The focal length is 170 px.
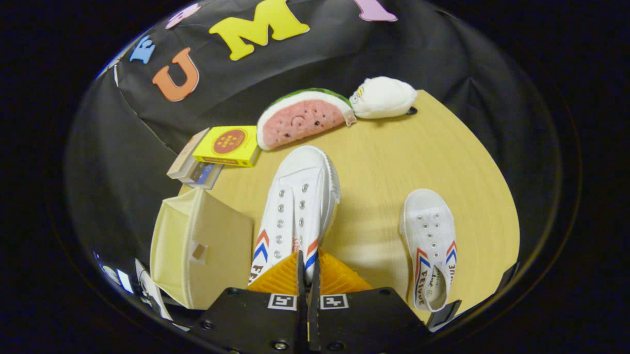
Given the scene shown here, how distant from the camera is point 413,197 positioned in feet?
0.796

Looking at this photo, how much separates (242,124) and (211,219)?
645mm

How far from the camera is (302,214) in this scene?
147 millimetres

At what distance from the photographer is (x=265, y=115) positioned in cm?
42.8

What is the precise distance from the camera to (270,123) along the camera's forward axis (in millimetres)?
431

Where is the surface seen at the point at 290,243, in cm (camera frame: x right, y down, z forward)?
(-2.2, 6.9, 13.7)

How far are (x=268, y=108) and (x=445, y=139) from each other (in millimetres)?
497

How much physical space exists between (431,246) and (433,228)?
3.4 centimetres

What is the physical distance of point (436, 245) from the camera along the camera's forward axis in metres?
0.169

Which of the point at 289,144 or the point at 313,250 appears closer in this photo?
the point at 313,250

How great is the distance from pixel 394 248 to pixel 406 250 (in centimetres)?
2.1

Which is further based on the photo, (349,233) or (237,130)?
(237,130)

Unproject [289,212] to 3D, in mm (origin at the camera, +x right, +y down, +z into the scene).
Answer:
(-25, 38, 155)

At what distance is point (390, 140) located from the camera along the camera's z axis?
1.265 ft

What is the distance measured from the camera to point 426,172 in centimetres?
29.3

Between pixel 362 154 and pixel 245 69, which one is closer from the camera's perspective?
pixel 362 154

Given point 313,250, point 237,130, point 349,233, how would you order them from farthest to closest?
point 237,130
point 349,233
point 313,250

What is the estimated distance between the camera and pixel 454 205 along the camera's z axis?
223 millimetres

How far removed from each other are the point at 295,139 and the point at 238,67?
478 mm

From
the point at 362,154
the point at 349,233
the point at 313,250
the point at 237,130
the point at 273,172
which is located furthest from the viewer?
the point at 237,130

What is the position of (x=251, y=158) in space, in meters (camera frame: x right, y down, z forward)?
(-0.198, -0.066, 0.487)

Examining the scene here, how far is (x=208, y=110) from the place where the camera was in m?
0.642

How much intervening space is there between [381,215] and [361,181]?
95mm
